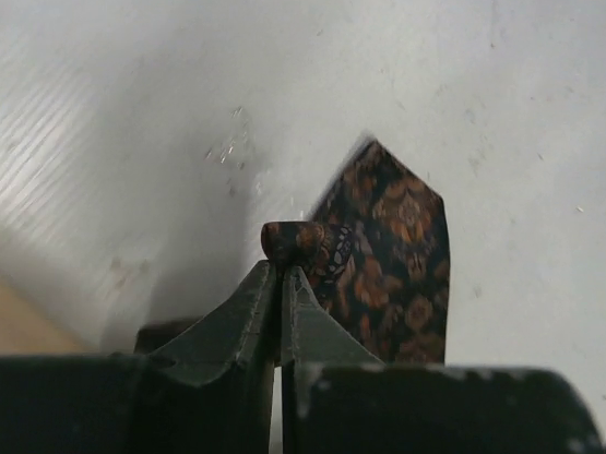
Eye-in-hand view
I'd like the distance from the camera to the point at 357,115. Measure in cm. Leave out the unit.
21.0
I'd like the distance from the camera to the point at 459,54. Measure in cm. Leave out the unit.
22.0
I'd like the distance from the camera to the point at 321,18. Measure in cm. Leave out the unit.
19.3
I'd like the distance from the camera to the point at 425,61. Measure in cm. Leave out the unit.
21.5
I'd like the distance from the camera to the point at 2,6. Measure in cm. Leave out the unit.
15.4
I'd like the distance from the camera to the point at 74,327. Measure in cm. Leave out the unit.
19.1
